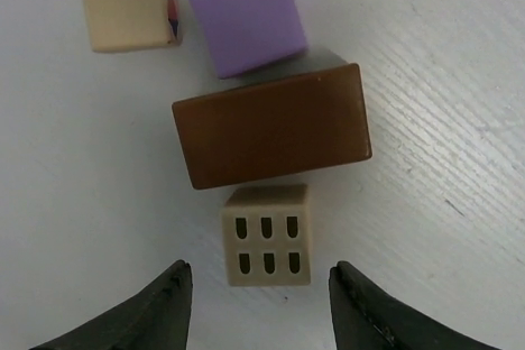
[request] How should I move, left or right, to get my gripper in line with the dark brown block near column 301, row 122?
[reply] Right
[request] how far forward must the claw go to be level with the dark brown block near column 301, row 122
Measure in cm.
[reply] 2.8 centimeters
[request] What forward advance puts the fingertips level with the purple block near column 243, row 2, in cm?
[reply] 4.8 centimeters
[request] Given the gripper's current pointing direction, how far ahead of the fingertips is the small pale tan block near column 266, row 220, in cm?
[reply] 1.2 centimeters
[request] How far must the arm move sideways so the gripper is aligned with the purple block near column 243, row 2, in cm?
[reply] Left by 0.4 centimeters
